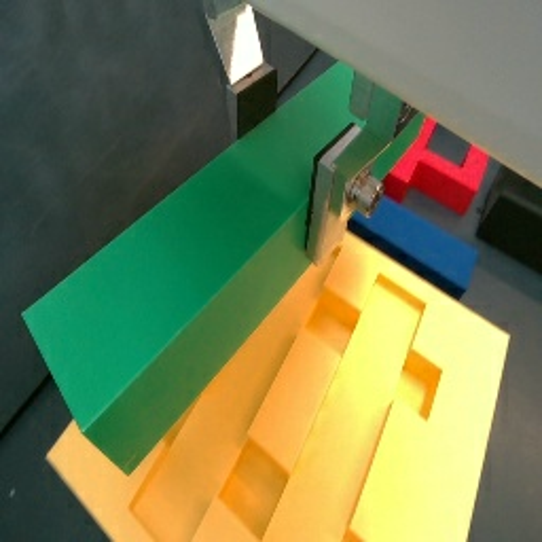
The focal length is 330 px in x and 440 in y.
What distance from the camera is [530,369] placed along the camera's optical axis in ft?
0.940

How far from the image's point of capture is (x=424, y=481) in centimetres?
20.0

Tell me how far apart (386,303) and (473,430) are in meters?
0.087

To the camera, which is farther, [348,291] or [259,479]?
[348,291]

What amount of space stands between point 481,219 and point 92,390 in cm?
39.2

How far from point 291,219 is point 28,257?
0.829 ft

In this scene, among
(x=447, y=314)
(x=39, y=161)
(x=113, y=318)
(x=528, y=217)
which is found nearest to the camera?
(x=113, y=318)

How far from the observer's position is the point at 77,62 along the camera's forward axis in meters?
0.293

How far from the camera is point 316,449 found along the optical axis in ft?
0.712

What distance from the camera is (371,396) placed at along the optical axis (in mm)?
232

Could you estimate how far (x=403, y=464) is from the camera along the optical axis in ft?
0.669

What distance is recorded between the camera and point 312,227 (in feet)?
0.402

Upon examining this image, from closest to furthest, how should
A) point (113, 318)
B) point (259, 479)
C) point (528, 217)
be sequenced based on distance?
point (113, 318)
point (259, 479)
point (528, 217)

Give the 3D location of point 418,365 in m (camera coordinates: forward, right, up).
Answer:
(0.244, 0.113, -0.051)

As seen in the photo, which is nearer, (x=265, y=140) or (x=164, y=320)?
(x=164, y=320)

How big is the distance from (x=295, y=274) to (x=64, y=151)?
0.250 m

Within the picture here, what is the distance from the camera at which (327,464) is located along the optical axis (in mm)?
213

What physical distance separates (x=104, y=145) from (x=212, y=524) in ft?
0.847

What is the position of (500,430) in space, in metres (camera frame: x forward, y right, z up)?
(0.265, 0.190, -0.095)

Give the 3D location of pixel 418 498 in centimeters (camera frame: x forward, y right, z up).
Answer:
(19.6, 9.2, -10.1)

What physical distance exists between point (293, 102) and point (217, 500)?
0.557 feet

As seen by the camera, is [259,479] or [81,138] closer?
[259,479]

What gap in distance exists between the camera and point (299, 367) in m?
0.231
